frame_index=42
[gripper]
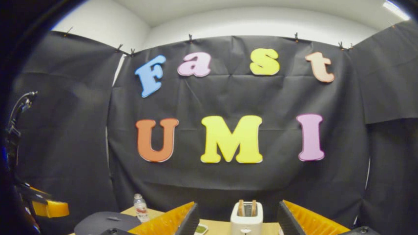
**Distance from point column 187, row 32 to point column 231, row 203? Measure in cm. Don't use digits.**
One hundred sixty-nine centimetres

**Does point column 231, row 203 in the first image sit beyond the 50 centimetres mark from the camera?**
Yes

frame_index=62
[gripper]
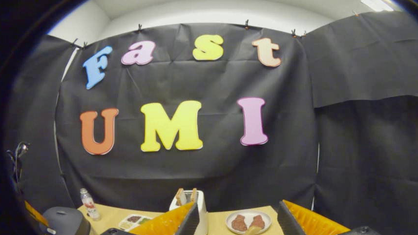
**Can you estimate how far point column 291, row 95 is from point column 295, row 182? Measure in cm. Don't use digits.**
Sixty-eight centimetres

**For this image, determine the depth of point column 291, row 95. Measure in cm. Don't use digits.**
Ninety-seven centimetres

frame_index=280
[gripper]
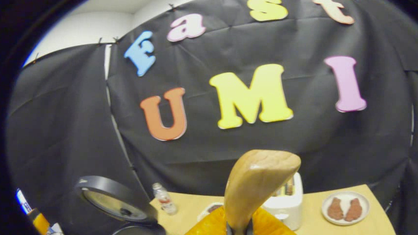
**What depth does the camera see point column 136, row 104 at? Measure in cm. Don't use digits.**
Ninety-two centimetres

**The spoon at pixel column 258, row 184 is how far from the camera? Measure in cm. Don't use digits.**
Seven centimetres

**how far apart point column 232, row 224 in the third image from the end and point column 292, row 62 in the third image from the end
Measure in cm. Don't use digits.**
One hundred twenty-one centimetres

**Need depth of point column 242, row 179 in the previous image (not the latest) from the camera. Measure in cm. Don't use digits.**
Eighty-four centimetres

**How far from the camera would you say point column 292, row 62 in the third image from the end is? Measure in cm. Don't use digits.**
One hundred centimetres

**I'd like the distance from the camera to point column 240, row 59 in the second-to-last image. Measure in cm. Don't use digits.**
One hundred four centimetres

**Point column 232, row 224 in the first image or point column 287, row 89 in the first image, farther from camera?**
Point column 287, row 89 in the first image

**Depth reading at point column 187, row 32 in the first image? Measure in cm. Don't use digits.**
One hundred thirty-seven centimetres

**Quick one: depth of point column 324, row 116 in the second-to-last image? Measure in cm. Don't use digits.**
Eighty-five centimetres

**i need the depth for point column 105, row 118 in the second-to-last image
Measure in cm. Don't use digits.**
Eighty-four centimetres

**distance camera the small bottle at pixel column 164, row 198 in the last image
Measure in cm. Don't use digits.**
Fifty-nine centimetres

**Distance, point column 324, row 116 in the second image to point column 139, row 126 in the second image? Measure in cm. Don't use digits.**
One hundred eighteen centimetres

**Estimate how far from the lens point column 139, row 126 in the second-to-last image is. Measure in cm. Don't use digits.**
Eighty-eight centimetres

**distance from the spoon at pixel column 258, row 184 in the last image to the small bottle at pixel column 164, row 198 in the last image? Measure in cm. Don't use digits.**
Sixty-seven centimetres

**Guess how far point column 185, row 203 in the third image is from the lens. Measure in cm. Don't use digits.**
Seventy centimetres

